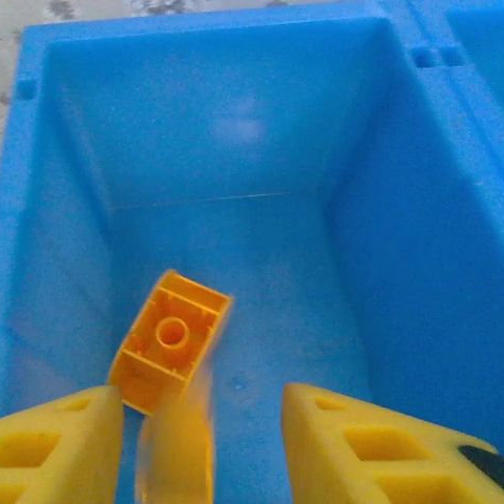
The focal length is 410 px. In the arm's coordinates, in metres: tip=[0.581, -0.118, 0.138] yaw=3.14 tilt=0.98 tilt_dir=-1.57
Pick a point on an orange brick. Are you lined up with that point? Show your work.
Orange brick: at (169, 341)
Going straight down, the gripper lands at: (199, 436)
Gap right in the picture ≈ -0.012 m
Gap up in the picture ≈ 0.038 m
Picture right, in the arm's axes = (cos(yaw), sin(yaw)) = (cos(3.14), sin(3.14)) = (-1.000, 0.002)
Picture up, in the arm's axes = (-sin(yaw), cos(yaw)) = (-0.002, -1.000)
Move = gap right · picture right + gap up · picture up = -0.012 · (-1.000, 0.002) + 0.038 · (-0.002, -1.000) = (0.012, -0.038) m
Goal = tip + move = (0.581, -0.118) + (0.012, -0.038) = (0.593, -0.156) m
Length of the move = √(0.012² + (-0.038)²) = 0.040 m
Lined up (within 0.02 m)? 0.040 ≥ 0.02, so no
